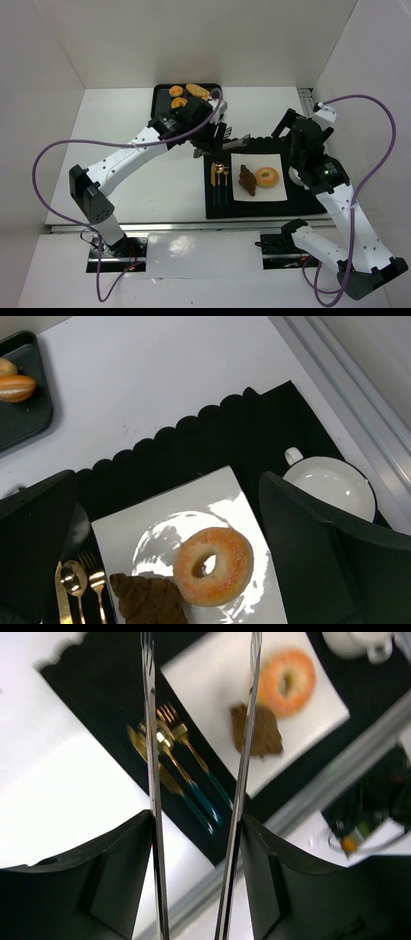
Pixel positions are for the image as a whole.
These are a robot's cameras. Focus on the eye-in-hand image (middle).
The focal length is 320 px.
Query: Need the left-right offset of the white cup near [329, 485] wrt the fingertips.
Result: Right: 0.185 m.
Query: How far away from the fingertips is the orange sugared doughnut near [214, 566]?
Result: ~0.269 m.
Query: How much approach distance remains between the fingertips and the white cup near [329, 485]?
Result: ~0.120 m.
